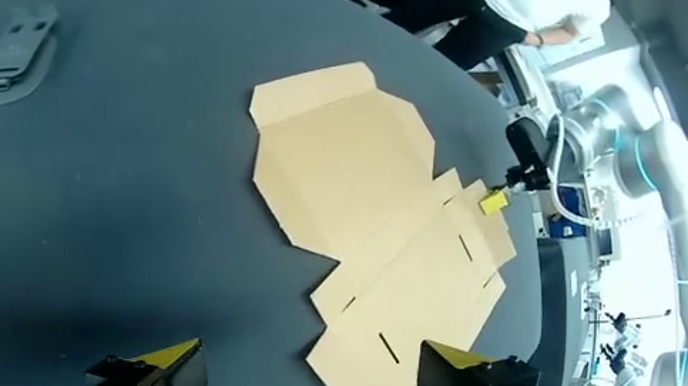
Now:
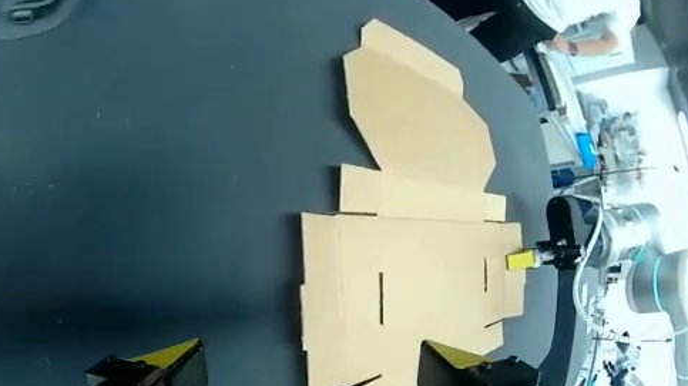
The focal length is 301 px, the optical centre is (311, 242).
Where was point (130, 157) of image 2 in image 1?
[109, 213]
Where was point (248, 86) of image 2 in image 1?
[206, 136]
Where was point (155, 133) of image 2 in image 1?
[129, 189]
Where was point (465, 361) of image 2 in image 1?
on the gripper
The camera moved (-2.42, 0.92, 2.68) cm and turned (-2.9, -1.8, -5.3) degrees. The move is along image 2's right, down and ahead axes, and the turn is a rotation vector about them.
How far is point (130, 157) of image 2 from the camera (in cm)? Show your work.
Match in image 1: (109, 213)
Lens distortion: too large to triangulate
Depth by eye ~ 15.3 cm
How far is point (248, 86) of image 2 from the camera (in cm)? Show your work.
Match in image 1: (206, 136)
Lens distortion: too large to triangulate
Depth by eye ~ 19.5 cm
